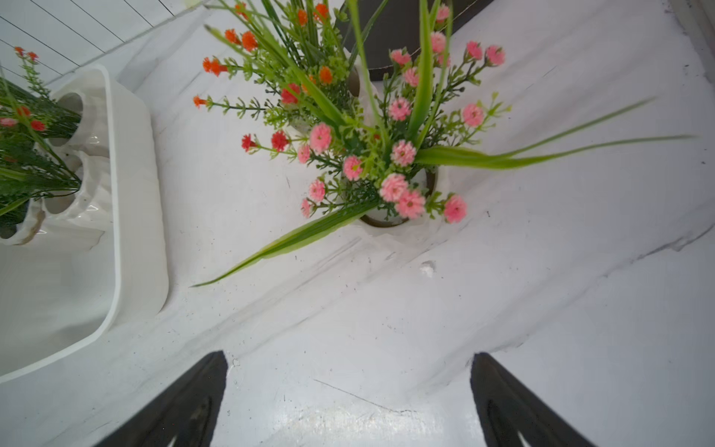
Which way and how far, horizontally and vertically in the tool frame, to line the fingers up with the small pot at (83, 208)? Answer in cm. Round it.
31 centimetres left, 3 centimetres down
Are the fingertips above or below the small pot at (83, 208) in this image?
Below
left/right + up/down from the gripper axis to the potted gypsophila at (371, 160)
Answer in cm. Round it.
1 centimetre right, then 6 centimetres up
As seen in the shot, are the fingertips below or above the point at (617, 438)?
Above
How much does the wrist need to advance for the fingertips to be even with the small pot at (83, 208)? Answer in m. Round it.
Roughly 0.20 metres
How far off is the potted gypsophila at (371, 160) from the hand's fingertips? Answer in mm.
Roughly 79 millimetres
